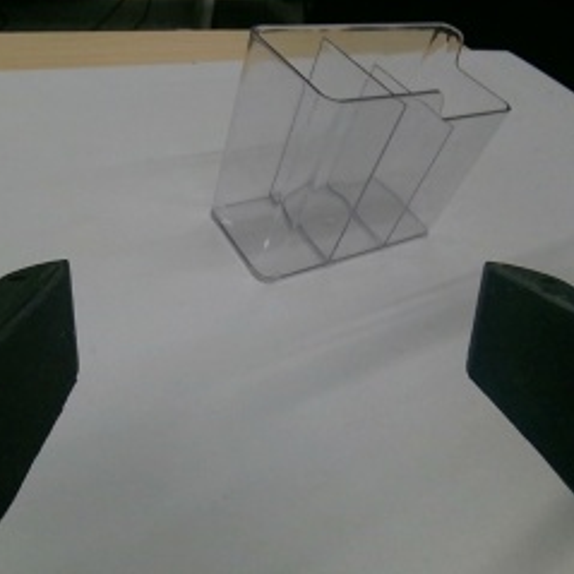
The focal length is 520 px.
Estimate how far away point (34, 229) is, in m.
0.258
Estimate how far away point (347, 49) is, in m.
0.256
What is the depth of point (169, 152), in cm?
32.2
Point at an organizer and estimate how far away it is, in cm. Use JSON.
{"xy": [366, 123], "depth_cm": 20.6}
